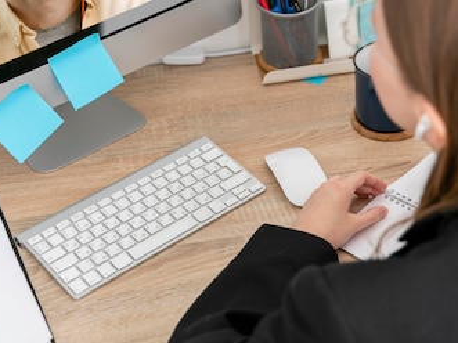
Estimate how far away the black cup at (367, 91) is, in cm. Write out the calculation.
Edge pixels: (359, 47), (389, 134)
Real size ~ 12.0 cm
Apparent size = sqrt((389 - 359)**2 + (134 - 47)**2) = 92 px
Focal length ~ 1040 px
Depth = focal length * real size / apparent size = 1040 * 12.0 / 92 = 135.7 cm
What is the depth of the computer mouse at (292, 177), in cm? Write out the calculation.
Edge pixels: (271, 152), (302, 207)
Real size ~ 7.9 cm
Apparent size = sqrt((302 - 271)**2 + (207 - 152)**2) = 63 px
Depth = focal length * real size / apparent size = 1040 * 7.9 / 63 = 130.4 cm
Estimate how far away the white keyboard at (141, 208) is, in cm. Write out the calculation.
Edge pixels: (45, 269), (237, 161)
Real size ~ 26.7 cm
Apparent size = sqrt((237 - 45)**2 + (269 - 161)**2) = 220 px
Depth = focal length * real size / apparent size = 1040 * 26.7 / 220 = 126.2 cm
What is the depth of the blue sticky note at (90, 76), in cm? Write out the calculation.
Edge pixels: (59, 87), (111, 56)
Real size ~ 7.8 cm
Apparent size = sqrt((111 - 59)**2 + (87 - 56)**2) = 61 px
Depth = focal length * real size / apparent size = 1040 * 7.8 / 61 = 133.0 cm
